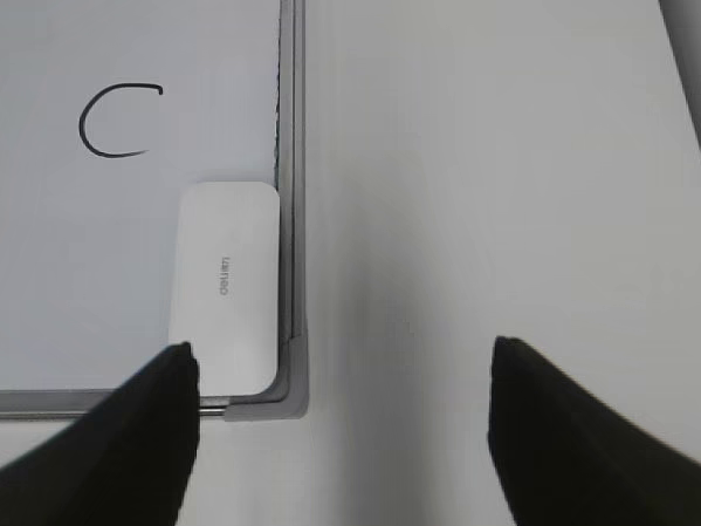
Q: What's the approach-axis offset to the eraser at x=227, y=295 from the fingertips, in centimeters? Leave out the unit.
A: 20.3
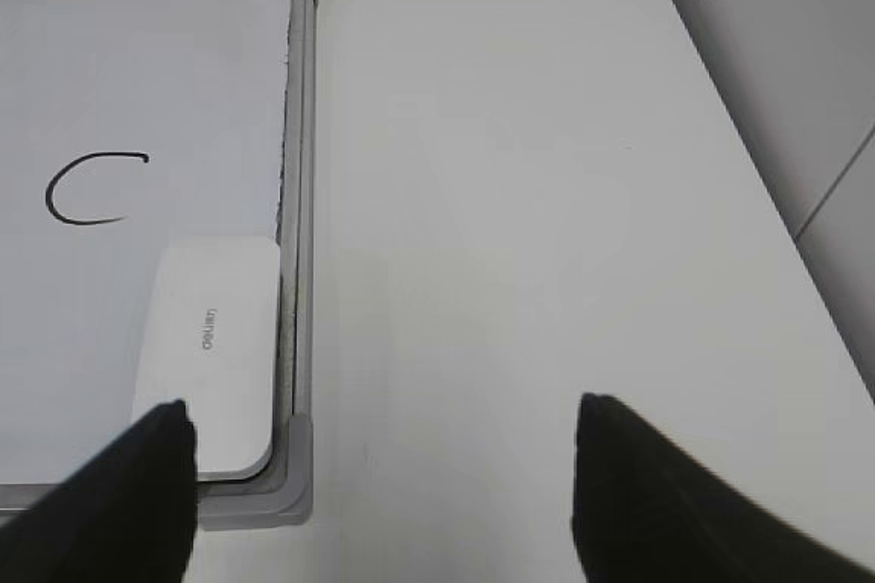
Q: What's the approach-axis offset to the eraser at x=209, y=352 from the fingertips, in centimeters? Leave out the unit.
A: 21.6
